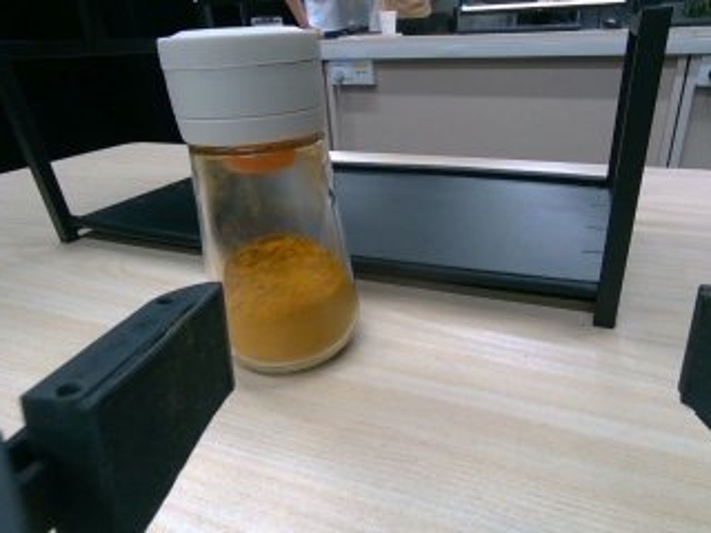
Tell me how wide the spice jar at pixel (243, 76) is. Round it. About 6 centimeters.
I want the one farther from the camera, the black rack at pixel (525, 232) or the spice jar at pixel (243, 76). The black rack.
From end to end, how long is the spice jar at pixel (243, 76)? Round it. About 16 centimeters.
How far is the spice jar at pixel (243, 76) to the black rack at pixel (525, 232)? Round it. About 28 centimeters.
